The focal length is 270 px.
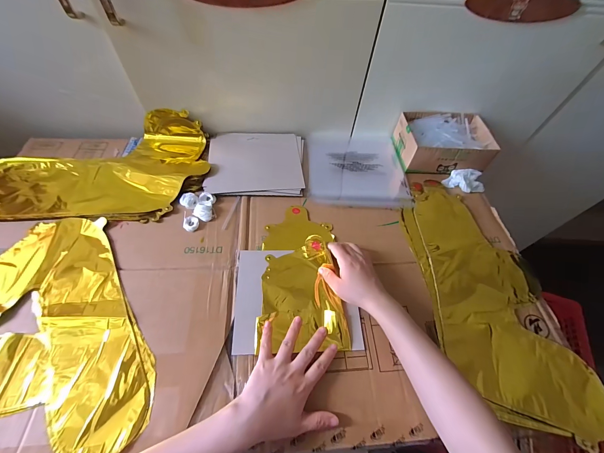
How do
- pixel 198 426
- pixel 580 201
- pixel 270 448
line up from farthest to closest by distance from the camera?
1. pixel 580 201
2. pixel 270 448
3. pixel 198 426

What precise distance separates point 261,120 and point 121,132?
87.5cm

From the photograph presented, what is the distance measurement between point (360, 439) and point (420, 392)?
0.099 m

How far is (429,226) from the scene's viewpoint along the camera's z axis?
0.530m

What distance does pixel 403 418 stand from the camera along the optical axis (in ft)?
1.202

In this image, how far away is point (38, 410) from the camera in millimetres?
340

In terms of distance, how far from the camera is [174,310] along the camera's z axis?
417mm

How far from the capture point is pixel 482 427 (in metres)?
0.291

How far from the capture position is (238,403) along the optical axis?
0.323 meters

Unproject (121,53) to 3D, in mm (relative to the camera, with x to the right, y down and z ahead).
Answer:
(-315, -301, 474)

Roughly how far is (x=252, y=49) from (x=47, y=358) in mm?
646

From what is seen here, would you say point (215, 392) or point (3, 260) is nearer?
point (215, 392)

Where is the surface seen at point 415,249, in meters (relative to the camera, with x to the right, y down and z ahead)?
(0.209, 0.042, 0.501)

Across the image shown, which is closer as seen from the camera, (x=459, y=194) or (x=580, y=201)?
(x=459, y=194)

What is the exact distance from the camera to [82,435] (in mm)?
329

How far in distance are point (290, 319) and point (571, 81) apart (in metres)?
0.759

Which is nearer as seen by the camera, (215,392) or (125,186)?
(215,392)

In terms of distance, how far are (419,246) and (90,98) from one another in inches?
50.82

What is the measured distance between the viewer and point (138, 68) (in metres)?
0.497

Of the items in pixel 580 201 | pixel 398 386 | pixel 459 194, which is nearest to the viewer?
pixel 398 386

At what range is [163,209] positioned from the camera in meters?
0.507

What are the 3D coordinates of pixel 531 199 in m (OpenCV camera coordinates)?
(1.045, -0.122, 1.236)

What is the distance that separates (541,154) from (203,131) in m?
1.381
